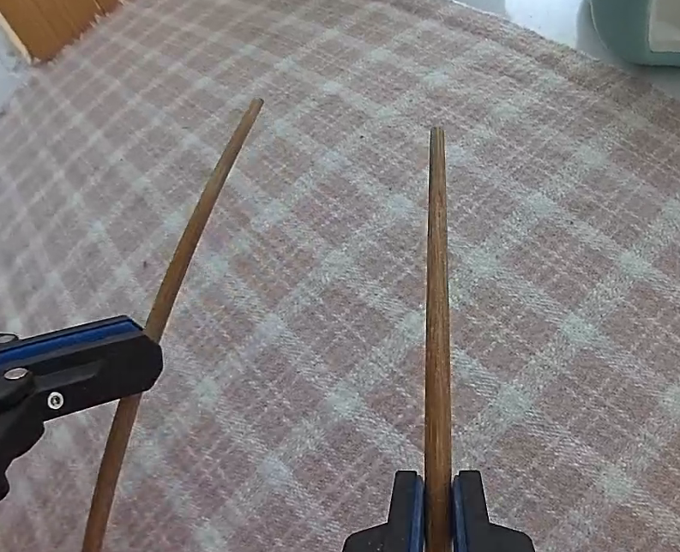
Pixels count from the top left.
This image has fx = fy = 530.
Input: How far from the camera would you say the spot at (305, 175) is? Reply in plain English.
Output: I'd say 0.265 m.
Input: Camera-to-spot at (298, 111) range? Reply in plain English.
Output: Looks like 0.293 m.
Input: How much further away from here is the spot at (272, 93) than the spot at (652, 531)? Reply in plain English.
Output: My estimate is 0.172 m.
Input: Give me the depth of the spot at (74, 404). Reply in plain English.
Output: Its depth is about 0.133 m.
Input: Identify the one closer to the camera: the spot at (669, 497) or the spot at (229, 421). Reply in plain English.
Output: The spot at (669, 497) sits closer.
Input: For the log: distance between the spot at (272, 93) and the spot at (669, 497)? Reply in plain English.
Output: Just about 0.295 m.
